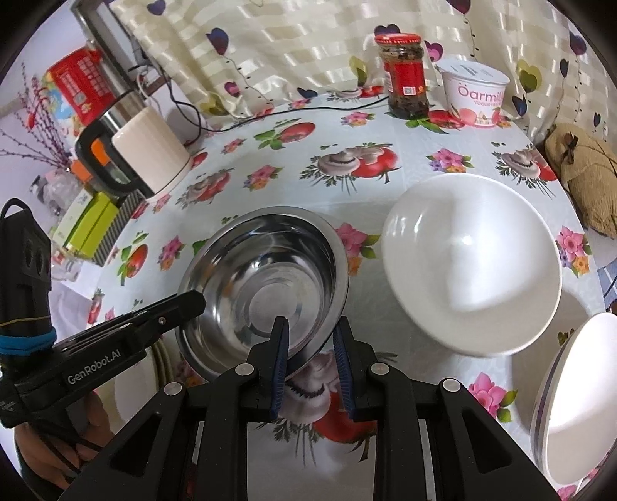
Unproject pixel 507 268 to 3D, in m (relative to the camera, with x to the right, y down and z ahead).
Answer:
(0.129, 0.004, 0.113)

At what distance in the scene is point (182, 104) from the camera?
39.7 centimetres

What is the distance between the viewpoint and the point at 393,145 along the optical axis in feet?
0.872

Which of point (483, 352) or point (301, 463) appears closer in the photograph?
point (483, 352)

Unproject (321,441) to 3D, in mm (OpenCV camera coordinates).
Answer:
(10, 129, 136)

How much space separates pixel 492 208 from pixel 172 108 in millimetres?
690

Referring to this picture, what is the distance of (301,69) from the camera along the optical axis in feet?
1.145

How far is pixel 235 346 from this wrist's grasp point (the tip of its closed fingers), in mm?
69

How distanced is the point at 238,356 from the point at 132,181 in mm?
421

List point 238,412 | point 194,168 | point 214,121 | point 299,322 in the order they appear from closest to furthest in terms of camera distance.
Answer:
point 238,412, point 299,322, point 194,168, point 214,121

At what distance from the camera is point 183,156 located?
41.8cm

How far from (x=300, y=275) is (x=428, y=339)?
10.7 cm

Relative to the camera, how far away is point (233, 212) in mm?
293

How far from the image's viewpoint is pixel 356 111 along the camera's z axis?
1.122ft

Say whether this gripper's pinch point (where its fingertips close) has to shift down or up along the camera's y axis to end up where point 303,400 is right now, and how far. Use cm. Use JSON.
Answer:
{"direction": "down", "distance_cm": 6.7}

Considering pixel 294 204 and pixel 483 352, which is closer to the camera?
pixel 483 352

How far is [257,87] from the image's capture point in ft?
1.291

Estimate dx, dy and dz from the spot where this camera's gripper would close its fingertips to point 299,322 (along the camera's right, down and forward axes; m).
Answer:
(-0.007, 0.005, 0.031)

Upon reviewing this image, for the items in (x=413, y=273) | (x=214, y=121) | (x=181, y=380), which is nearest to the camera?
(x=413, y=273)

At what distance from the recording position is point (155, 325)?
0.383 ft

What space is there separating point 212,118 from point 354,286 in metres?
0.525

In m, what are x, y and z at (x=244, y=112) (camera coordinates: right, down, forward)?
(-0.154, -0.365, 0.480)

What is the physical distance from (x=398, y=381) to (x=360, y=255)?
0.142 meters

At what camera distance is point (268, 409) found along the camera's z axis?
0.211ft

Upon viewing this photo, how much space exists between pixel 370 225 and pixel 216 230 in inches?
7.49

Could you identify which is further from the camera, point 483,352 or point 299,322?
point 299,322

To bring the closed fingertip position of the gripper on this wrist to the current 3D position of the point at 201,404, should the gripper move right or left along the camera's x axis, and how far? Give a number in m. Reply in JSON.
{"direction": "left", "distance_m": 0.036}
